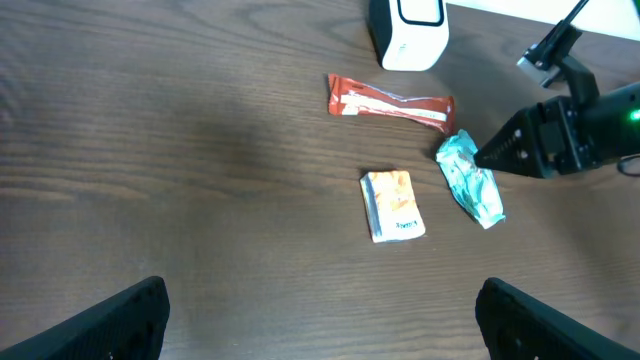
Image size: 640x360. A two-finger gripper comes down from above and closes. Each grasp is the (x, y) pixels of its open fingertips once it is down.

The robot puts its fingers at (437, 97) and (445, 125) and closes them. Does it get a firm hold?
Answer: No

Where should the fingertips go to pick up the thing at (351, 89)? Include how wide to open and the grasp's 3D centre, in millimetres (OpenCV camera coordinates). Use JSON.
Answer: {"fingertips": [[385, 85], [403, 137]], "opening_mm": 79, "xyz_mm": [92, -90, 421]}

